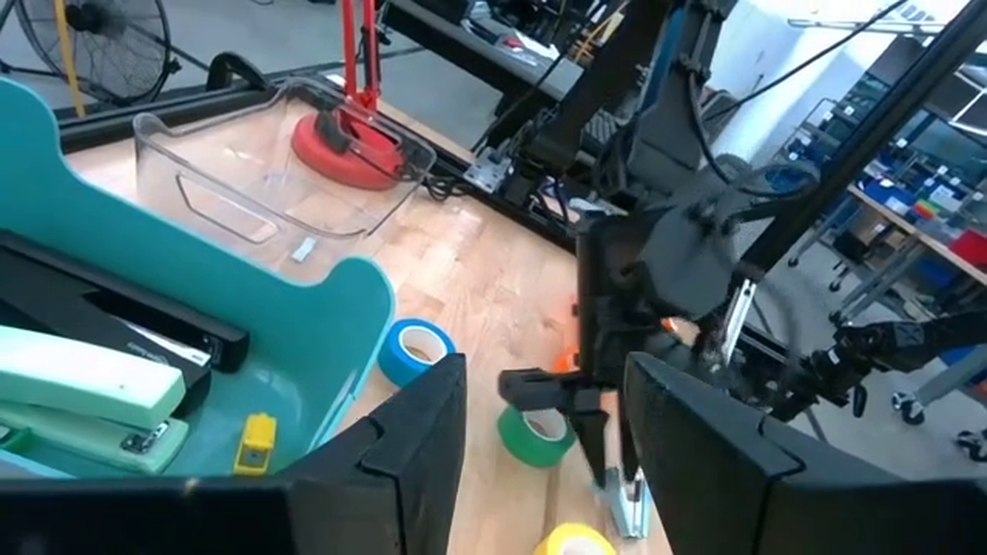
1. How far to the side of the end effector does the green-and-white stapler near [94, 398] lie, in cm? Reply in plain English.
The lateral offset of the green-and-white stapler near [94, 398] from the gripper fingertips is 20 cm left.
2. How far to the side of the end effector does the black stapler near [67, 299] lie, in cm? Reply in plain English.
The lateral offset of the black stapler near [67, 299] from the gripper fingertips is 26 cm left.
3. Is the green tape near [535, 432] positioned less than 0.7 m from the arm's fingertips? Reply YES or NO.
YES.
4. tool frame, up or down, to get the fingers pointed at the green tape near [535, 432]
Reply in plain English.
In the gripper frame, the vertical direction toward the green tape near [535, 432] is down.
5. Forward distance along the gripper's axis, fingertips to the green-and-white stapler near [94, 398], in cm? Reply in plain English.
Along the gripper's pointing direction, the green-and-white stapler near [94, 398] lies ahead of the fingertips by 11 cm.
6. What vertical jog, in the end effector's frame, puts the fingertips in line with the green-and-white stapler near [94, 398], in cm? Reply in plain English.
The up/down move of the end effector in its own frame that lines it up with the green-and-white stapler near [94, 398] is 8 cm down.
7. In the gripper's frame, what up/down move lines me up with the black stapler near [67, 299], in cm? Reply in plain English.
The gripper's vertical error to the black stapler near [67, 299], expressed in its own frame, is 5 cm down.
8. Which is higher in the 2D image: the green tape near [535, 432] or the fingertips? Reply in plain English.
The fingertips are higher in the 2D image.
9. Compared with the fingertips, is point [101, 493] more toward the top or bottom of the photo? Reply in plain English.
Point [101, 493] is nearer the bottom of the photo than the fingertips.
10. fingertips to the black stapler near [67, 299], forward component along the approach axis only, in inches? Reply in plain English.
Projected onto the approach axis, the distance from the fingertips to the black stapler near [67, 299] comes to 7 in.
